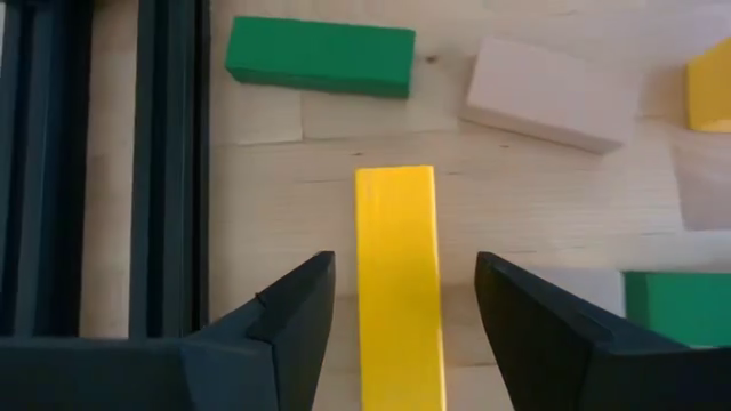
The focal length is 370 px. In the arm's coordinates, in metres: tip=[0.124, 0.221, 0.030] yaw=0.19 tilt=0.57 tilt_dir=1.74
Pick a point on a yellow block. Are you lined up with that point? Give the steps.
Yellow block: pixel (398, 274)
Where the gripper would land: (395, 277)
Gap right in the image ~ 0.001 m
Gap up in the image ~ 0.001 m
Image right, in the arm's axes = (cos(yaw), sin(yaw)) = (cos(0.19), sin(0.19)) = (0.982, 0.189)
Image up, in the arm's axes = (-sin(yaw), cos(yaw)) = (-0.189, 0.982)
Move = gap right * image right + gap up * image up = 0.001 * (0.982, 0.189) + 0.001 * (-0.189, 0.982) = (0.001, 0.001) m
New position = tip + move = (0.124, 0.221) + (0.001, 0.001) = (0.125, 0.222) m
Length of the move = sqrt(0.001**2 + 0.001**2) = 0.001 m
Lined up (within 0.02 m)? 0.001 < 0.02, so yes
